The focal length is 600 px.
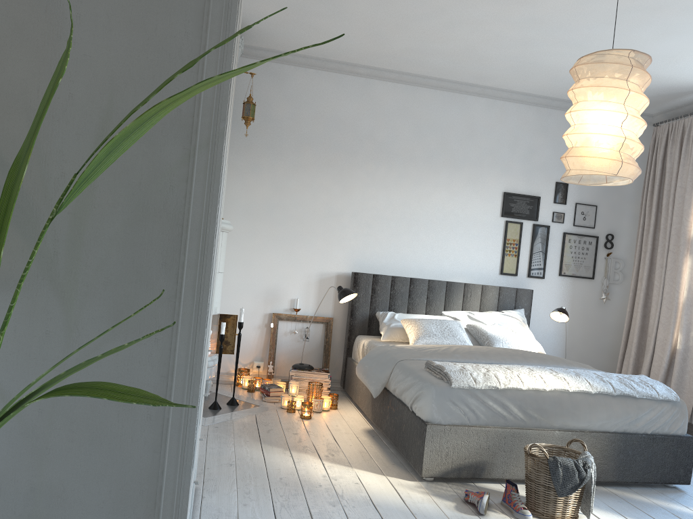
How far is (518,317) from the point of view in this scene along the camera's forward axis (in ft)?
17.2

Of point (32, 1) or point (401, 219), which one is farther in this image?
point (401, 219)

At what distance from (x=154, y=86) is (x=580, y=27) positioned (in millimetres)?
3480

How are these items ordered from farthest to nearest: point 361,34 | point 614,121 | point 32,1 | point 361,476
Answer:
point 361,34, point 361,476, point 614,121, point 32,1

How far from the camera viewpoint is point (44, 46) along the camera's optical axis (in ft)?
4.27

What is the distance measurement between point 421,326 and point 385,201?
4.21ft

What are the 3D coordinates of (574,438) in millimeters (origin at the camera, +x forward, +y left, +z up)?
(3040, -1157, -854)

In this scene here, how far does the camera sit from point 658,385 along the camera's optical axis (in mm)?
3528

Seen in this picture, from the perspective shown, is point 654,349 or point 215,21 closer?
point 215,21

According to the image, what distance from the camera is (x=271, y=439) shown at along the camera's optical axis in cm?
365

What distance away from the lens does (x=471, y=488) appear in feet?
10.3

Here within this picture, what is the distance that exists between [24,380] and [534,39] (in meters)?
4.01

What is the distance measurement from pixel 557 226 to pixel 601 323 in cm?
105

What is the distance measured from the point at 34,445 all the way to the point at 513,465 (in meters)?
2.58

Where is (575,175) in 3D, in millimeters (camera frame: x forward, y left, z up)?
(2583, -986, 410)

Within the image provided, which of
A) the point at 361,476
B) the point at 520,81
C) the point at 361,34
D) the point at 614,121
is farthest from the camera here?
the point at 520,81

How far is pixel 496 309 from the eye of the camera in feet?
17.7

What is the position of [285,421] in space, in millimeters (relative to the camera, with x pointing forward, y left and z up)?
(4080, 412, -1027)

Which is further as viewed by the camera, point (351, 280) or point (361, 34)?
point (351, 280)

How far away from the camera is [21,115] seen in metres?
1.30

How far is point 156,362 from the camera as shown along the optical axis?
1370mm

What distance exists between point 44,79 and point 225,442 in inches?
103

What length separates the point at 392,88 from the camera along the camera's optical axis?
17.4ft
